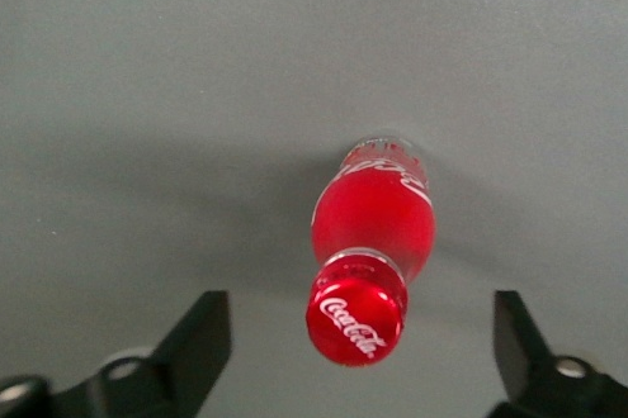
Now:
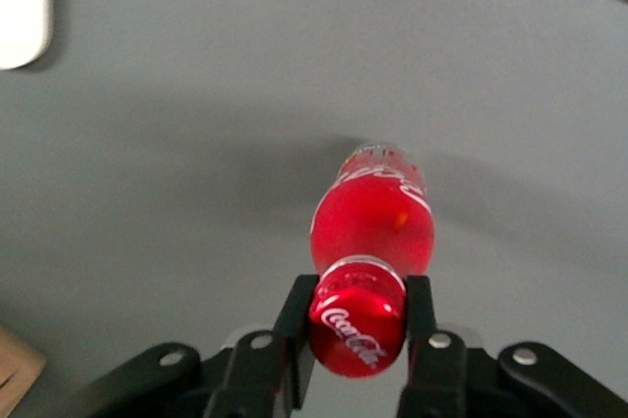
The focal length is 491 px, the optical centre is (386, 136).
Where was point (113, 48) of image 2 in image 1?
[46, 61]
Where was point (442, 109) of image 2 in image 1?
[443, 131]
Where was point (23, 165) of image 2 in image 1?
out of view
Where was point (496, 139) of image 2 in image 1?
[510, 168]
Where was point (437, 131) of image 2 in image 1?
[437, 158]
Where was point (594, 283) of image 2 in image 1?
out of view
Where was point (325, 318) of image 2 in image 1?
moved
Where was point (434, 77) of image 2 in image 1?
[433, 93]
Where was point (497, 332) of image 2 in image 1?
hidden
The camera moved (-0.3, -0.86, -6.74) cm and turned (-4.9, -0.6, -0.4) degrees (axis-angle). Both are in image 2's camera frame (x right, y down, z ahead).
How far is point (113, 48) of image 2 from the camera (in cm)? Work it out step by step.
In image 1: (46, 61)
Lens distortion: small
Without the rotation = (46, 61) rotated by (4.9, 0.6, 0.4) degrees = (49, 16)
Disparity in x = 49 - 113 = -64 px
Pixels from centre = 49 - 386 = -337 px
Depth = (focal length * move right - pixels from centre * move ahead) / disparity = (491 * (-0.3) - (-337) * (-6.74)) / (-64) = (-147.3 - 2271.38) / (-64) = -2418.68 / (-64) = 37.8 cm
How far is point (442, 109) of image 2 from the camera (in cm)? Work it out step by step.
In image 1: (443, 131)
Lens distortion: small
Without the rotation = (443, 131) rotated by (4.9, 0.6, 0.4) degrees = (449, 89)
Disparity in y = 89 - 109 = -20 px
Pixels from centre = 89 - 136 = -47 px
Depth = (focal length * move down - pixels from centre * move ahead) / disparity = (491 * (-0.86) - (-47) * (-6.74)) / (-20) = (-422.26 - 316.78) / (-20) = -739.04 / (-20) = 37.0 cm
